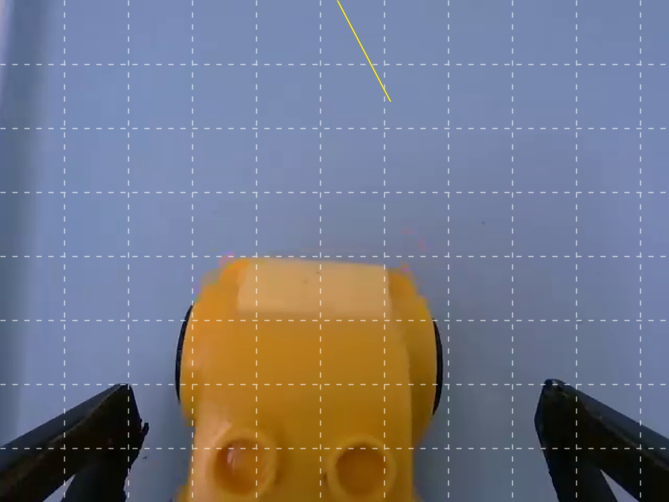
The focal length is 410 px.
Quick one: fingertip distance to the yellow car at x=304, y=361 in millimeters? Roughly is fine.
~27 millimeters
